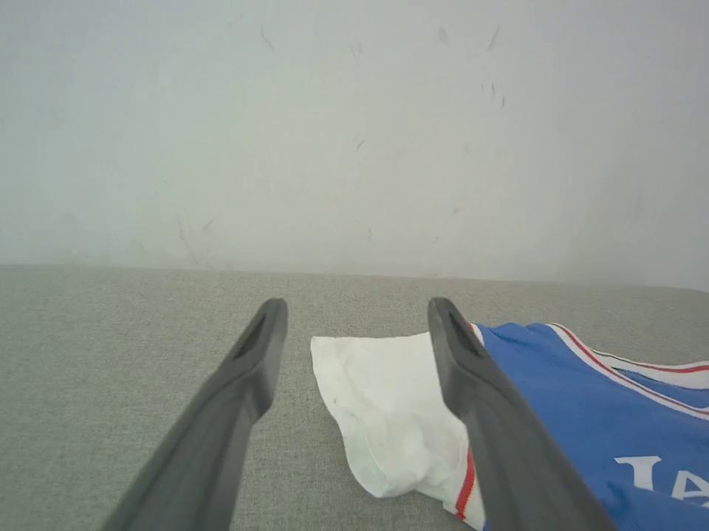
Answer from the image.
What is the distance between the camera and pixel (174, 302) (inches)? I'd say 12.9 in.
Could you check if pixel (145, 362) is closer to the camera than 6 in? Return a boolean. False
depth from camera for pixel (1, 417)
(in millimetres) Looks like 211 mm.
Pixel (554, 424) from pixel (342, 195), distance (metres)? Just about 0.386 m.
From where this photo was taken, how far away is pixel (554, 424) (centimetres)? It's roughly 23.8 cm from the lens.
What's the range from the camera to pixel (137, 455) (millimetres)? Approximately 199 mm.
